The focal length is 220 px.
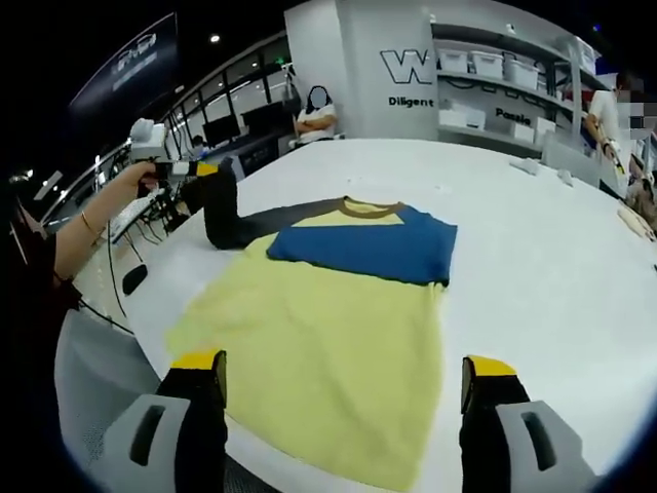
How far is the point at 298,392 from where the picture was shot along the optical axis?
0.597 ft

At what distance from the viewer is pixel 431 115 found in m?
1.970

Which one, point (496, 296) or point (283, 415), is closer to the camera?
point (283, 415)

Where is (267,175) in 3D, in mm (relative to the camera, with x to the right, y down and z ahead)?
(-271, -306, 741)

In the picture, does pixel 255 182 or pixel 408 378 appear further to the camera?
pixel 255 182

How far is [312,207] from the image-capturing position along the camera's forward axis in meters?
0.457

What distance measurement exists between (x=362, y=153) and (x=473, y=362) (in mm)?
815

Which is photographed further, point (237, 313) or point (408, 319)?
point (237, 313)

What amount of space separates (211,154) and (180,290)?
98.93 inches

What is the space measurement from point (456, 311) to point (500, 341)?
6.8 centimetres

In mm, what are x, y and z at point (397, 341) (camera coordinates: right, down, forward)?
(61, 90, 211)

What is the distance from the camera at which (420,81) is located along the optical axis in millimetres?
1746

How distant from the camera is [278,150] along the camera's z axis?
2.230 m

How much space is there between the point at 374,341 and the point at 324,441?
117mm

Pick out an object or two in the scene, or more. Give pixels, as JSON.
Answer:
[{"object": "large white desk", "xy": [534, 267]}]

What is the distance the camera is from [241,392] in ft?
0.600

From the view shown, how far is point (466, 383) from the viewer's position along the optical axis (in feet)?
0.257

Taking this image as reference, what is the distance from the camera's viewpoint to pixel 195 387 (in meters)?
0.063
